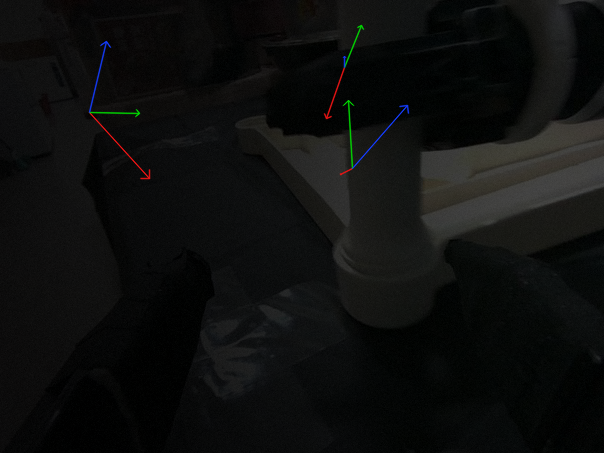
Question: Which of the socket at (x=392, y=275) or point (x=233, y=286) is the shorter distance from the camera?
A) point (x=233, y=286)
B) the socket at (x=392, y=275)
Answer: B) the socket at (x=392, y=275)

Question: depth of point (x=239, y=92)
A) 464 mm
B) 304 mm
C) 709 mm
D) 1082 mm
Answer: D) 1082 mm

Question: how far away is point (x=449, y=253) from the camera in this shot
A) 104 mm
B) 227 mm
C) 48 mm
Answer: A) 104 mm

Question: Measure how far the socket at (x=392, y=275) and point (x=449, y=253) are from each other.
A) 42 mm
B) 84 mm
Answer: B) 84 mm

